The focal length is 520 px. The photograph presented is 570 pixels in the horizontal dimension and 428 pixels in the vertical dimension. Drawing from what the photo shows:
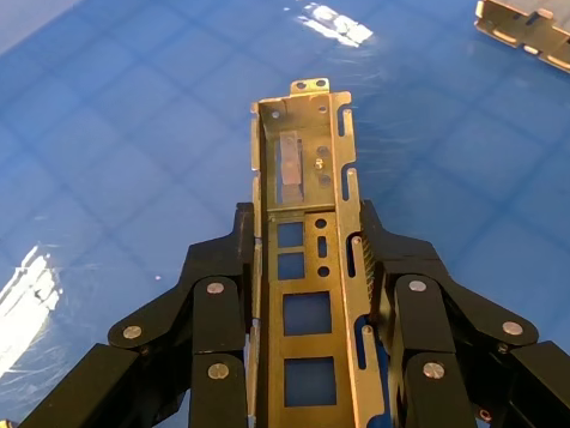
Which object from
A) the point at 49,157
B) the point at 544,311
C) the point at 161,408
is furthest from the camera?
the point at 49,157

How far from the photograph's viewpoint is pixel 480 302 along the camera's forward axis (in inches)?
4.62

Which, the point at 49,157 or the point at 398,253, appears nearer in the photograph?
the point at 398,253

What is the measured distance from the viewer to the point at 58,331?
0.188m

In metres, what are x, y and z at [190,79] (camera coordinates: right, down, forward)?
(-0.045, -0.064, 0.247)

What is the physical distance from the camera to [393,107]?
0.221 metres

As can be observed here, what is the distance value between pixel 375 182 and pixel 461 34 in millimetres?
91

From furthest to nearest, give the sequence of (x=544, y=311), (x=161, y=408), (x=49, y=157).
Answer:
(x=49, y=157), (x=544, y=311), (x=161, y=408)

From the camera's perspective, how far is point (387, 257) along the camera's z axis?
0.439 ft

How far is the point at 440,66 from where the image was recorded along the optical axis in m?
0.230

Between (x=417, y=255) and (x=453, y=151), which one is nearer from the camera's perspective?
(x=417, y=255)

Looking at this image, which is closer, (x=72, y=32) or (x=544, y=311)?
(x=544, y=311)

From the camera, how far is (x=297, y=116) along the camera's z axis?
19.4 cm

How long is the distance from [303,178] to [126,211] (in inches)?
3.02

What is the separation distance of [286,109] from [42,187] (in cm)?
11.4

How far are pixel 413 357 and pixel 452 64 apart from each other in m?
0.170

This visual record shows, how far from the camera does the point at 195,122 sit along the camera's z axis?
233mm

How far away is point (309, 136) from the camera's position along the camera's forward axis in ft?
0.637

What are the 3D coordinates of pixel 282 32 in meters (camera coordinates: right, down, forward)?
(-0.002, -0.089, 0.256)

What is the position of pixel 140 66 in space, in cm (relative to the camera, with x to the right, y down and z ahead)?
(-7.2, -7.3, 25.7)

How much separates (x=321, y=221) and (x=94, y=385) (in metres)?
0.104

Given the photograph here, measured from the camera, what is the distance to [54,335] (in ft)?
0.614

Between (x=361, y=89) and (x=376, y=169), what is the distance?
44mm
